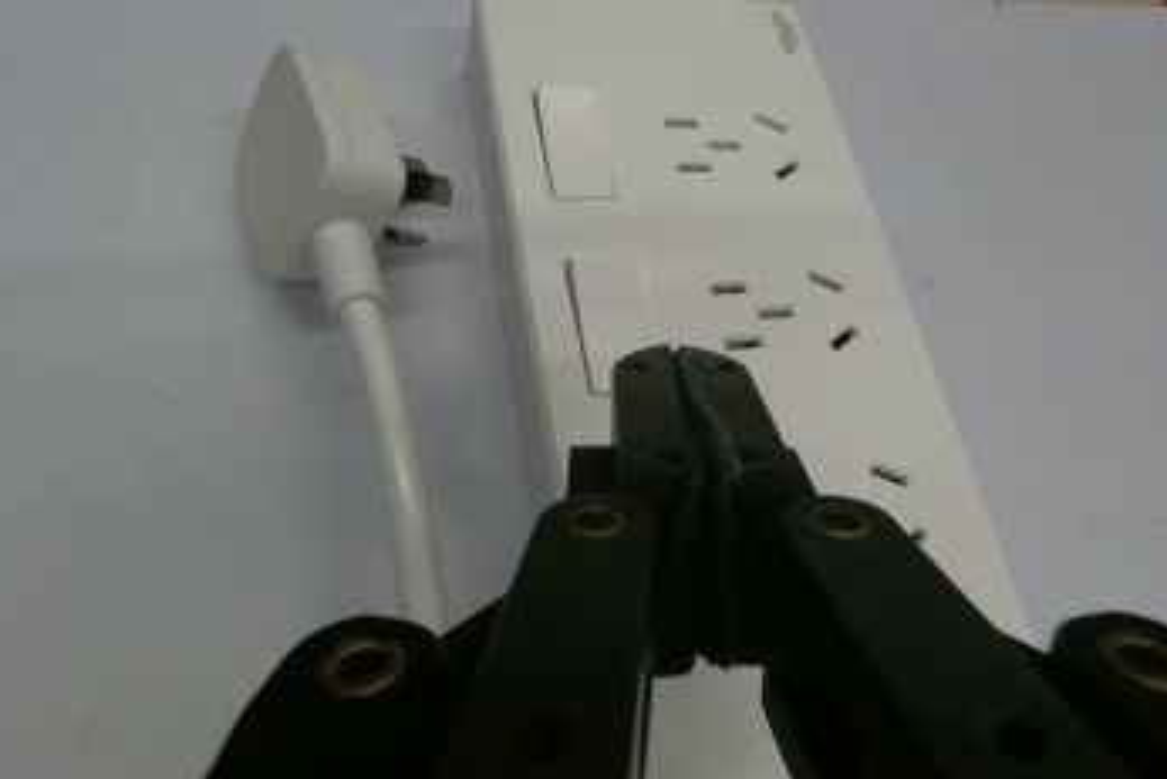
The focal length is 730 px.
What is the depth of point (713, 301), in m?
0.15
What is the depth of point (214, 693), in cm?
12.4
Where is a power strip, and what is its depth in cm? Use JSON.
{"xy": [686, 234], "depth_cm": 15.5}
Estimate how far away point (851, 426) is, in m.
0.15
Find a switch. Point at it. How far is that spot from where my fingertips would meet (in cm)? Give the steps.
Where the fingertips would meet: at (689, 418), depth ≈ 11.2 cm
Switch: at (568, 102), depth ≈ 16.1 cm
Ahead = object depth - fingertip depth = 16.1 - 11.2 = 4.9 cm
Right of the fingertips ≈ -2.2 cm
Down from the fingertips ≈ -6.9 cm
Distance = √(ahead² + right² + down²) = √(4.9² + (-2.2)² + (-6.9)²) = 8.7 cm
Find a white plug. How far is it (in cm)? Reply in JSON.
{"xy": [328, 177], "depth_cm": 12.9}
